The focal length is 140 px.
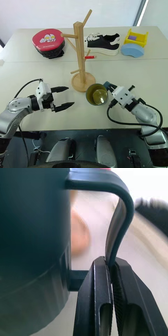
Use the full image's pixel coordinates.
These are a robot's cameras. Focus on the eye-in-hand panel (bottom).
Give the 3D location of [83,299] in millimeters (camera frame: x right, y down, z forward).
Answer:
(0, 21, 60)

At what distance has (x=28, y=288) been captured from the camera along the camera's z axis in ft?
0.220

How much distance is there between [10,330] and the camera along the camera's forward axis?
0.085m

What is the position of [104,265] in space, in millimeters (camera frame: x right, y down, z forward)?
(11, 7, 75)

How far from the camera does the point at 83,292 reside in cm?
6.3

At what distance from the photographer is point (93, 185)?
0.054 m

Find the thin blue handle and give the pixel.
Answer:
[118, 227]

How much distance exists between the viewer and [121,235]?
0.215 feet

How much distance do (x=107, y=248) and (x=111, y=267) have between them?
11mm

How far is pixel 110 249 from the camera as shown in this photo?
72mm

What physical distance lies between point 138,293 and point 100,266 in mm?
23

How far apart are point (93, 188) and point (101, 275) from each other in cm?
4.0

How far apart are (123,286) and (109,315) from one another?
0.014 m

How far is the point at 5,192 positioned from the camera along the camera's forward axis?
4.6 cm

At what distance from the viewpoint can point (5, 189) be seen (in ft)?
0.150
